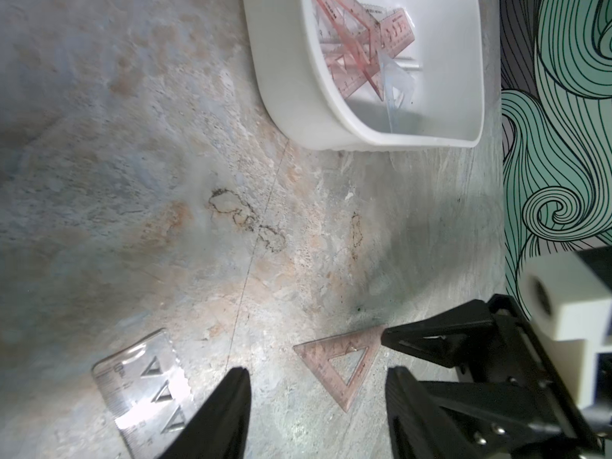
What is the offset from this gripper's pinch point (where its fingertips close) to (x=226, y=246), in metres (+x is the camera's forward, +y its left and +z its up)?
(0.057, 0.050, 0.042)

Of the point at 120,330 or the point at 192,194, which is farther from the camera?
the point at 192,194

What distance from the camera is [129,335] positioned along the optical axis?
12.2 cm

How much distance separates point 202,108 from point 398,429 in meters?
0.162

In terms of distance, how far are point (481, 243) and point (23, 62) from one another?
0.562m

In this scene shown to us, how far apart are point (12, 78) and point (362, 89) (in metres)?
0.212

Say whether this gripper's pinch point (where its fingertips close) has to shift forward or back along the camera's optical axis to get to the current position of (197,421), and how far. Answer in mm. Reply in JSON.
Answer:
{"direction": "back", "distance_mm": 26}

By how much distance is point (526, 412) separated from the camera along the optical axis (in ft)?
0.463

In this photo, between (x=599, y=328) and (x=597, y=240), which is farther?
(x=597, y=240)

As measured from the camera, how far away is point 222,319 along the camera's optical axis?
14.9 cm

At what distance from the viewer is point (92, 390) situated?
0.372 ft

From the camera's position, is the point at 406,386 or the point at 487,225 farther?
the point at 487,225

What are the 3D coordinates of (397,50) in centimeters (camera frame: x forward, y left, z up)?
(26.2, -9.4, 17.1)

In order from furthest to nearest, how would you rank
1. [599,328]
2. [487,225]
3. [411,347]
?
[487,225] > [411,347] > [599,328]

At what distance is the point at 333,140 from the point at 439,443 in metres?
0.135

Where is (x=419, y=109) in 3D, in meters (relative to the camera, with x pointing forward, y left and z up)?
(0.293, -0.132, 0.129)

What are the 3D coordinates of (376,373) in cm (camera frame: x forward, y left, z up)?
(24.6, -6.9, -13.1)

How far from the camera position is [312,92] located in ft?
0.395

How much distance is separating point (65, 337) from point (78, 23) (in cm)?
12.1

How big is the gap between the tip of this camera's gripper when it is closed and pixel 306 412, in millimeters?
121

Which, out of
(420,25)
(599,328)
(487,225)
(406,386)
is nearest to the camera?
(406,386)

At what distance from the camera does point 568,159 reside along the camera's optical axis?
52.0 centimetres

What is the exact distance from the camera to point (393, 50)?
0.844 feet

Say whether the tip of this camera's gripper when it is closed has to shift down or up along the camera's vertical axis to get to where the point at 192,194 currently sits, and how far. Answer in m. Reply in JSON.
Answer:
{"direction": "up", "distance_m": 0.069}

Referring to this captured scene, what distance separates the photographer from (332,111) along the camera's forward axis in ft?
0.398

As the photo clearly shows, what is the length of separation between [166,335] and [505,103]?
776 mm

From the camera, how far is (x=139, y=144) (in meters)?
0.125
